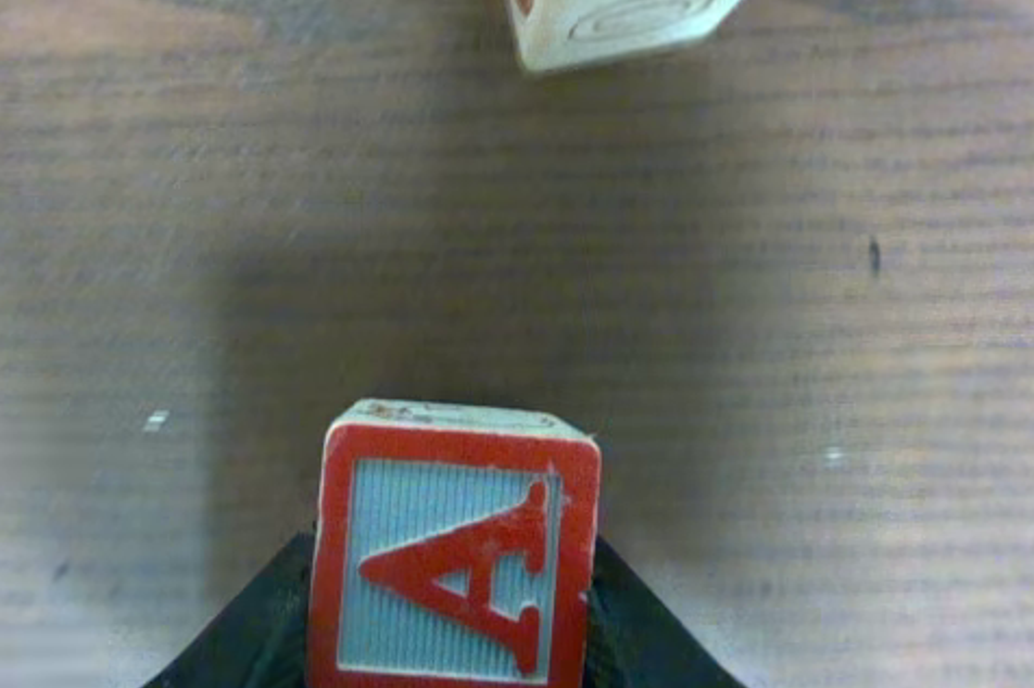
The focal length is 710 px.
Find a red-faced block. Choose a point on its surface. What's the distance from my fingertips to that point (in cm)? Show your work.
Where the fingertips would meet: pixel (435, 572), depth: about 9.5 cm
Red-faced block: pixel (461, 485), depth: about 7.6 cm
Ahead = object depth - fingertip depth = 7.6 - 9.5 = -1.9 cm
Right of the fingertips: about 0.3 cm
Down from the fingertips: about -1.6 cm
Total distance = sqrt(ahead^2 + right^2 + down^2) = sqrt((-1.9)^2 + 0.3^2 + (-1.6)^2) = 2.5 cm
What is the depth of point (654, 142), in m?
0.109
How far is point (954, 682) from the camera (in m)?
0.110
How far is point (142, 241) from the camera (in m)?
0.108
